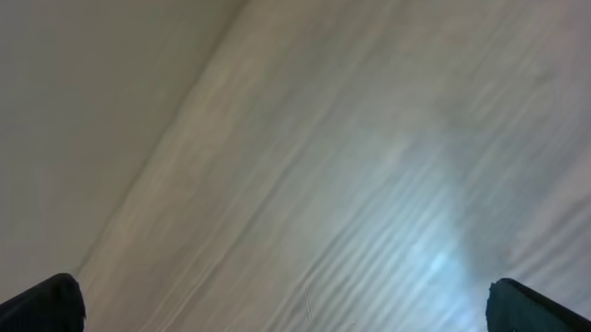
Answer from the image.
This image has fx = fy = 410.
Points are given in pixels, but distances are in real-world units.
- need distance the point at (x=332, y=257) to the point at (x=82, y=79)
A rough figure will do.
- 298 mm
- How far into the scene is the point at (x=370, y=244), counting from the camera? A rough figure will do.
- 376 mm
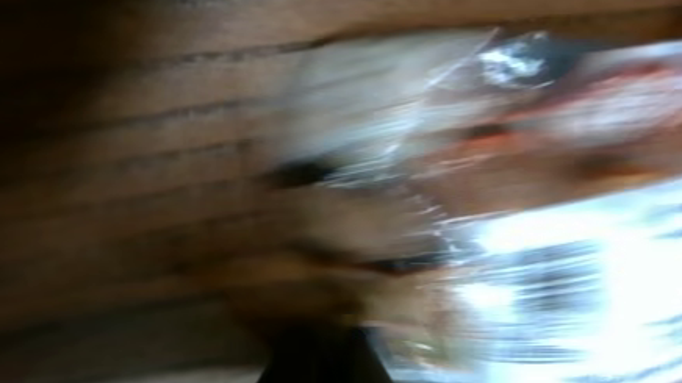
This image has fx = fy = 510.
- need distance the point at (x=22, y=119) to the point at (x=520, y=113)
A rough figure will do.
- 71 mm
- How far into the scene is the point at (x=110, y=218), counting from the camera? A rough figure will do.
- 66 mm
